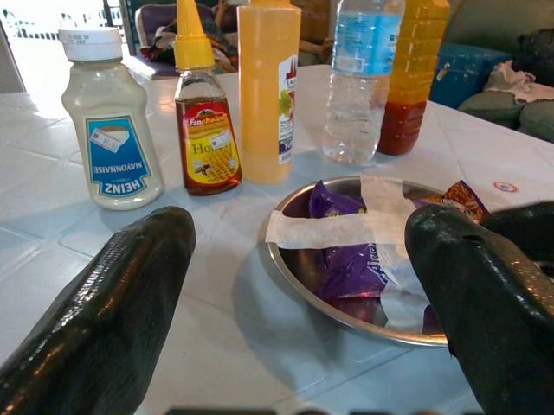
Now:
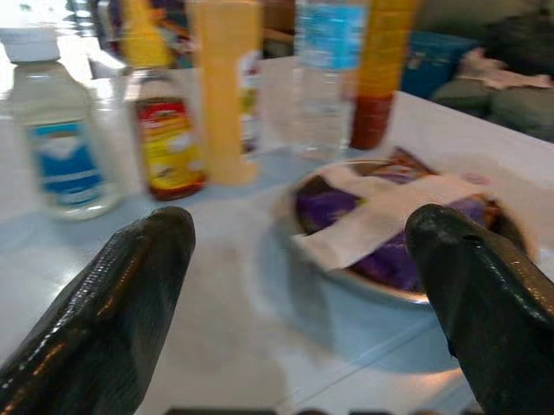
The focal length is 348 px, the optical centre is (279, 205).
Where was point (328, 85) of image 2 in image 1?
[361, 91]
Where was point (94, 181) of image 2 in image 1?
[139, 173]
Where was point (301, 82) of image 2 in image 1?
[335, 87]
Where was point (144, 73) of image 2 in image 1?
[191, 74]
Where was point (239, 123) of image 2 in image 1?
[278, 124]
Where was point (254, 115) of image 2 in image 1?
[291, 117]
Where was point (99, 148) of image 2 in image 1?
[145, 142]
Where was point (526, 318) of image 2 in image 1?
on the gripper
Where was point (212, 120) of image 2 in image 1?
[250, 120]
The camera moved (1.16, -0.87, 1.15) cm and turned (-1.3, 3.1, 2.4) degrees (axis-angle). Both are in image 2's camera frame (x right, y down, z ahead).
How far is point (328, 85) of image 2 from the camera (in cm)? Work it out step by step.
Same point in image 1: (361, 91)
Lens distortion: small
With the camera's turn undone = (361, 91) rotated by (1.3, -3.1, -2.4) degrees = (337, 81)
Parallax in x = 337 - 328 = 9 px, too small to triangulate
Estimated depth: about 35.0 cm
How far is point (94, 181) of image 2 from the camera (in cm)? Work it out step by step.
Same point in image 1: (139, 173)
Lens distortion: small
With the camera's turn undone = (139, 173) rotated by (1.3, -3.1, -2.4) degrees = (115, 171)
Parallax in x = 115 - 94 = 21 px
Pixels from centre = 115 - 279 = -164 px
Depth = (focal length * move right - pixels from centre * move ahead) / parallax = (348 * 1.16 - (-164) * 1.15) / 21 = (403.68 - (-188.6)) / 21 = 592.28 / 21 = 28.2 cm
